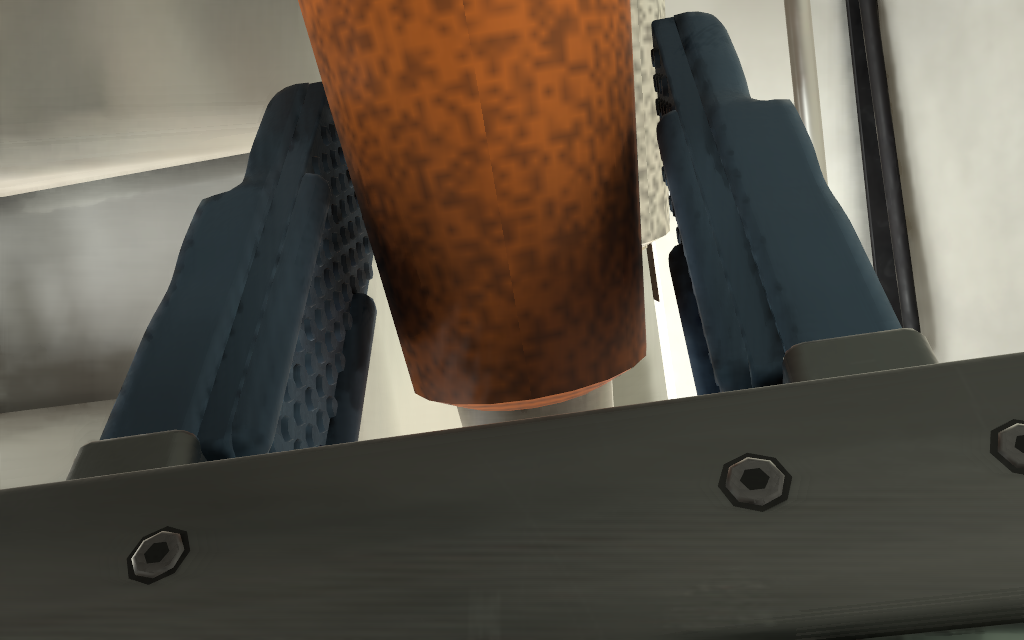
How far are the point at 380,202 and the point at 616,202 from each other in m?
0.031

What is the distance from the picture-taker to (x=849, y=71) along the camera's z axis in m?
1.050

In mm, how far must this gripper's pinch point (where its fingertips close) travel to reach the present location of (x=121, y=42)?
71

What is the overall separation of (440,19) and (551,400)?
51 mm

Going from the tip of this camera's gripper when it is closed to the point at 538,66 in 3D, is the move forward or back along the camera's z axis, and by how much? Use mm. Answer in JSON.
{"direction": "back", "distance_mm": 42}

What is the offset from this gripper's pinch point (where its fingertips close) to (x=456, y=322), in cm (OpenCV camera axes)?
(-0.6, 3.2, -3.3)

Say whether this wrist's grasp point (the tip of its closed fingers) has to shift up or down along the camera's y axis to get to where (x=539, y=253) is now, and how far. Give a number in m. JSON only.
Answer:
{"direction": "down", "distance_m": 0.024}

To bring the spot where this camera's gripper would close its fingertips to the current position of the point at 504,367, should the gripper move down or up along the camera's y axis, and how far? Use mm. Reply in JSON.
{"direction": "down", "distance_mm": 38}

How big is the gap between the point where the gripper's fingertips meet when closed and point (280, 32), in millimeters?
106

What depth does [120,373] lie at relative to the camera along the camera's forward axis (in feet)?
0.900

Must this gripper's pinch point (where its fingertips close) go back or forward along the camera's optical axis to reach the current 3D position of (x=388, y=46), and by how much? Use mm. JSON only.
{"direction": "back", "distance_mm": 42}

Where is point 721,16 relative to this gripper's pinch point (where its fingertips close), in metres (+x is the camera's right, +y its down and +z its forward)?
(0.236, -0.308, 0.869)

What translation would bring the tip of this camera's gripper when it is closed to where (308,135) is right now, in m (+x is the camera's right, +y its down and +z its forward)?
(-0.028, 0.005, -0.019)

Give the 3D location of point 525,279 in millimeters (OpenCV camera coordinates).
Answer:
(2, -5, 114)

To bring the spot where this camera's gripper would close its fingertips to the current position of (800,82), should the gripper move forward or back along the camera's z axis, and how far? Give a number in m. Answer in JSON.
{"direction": "forward", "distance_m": 0.070}

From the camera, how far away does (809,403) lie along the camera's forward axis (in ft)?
0.216

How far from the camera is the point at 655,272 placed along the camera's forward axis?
1071mm

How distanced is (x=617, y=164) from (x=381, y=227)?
32mm

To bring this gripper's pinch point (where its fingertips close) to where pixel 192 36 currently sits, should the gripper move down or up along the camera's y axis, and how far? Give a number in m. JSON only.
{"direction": "up", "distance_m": 0.026}

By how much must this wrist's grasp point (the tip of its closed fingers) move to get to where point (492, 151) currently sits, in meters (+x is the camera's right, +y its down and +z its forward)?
(-0.001, 0.012, -0.041)
